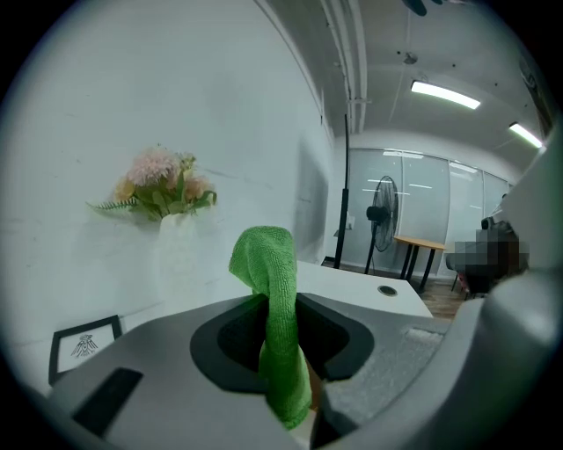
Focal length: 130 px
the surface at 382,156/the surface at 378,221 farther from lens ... The surface at 382,156.
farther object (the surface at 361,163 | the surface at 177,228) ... The surface at 361,163.
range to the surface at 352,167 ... 2.47 meters.
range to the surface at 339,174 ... 2.48 meters.
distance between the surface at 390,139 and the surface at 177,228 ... 3.58 meters.
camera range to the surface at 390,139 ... 2.02 meters.
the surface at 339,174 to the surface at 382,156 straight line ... 1.03 meters.
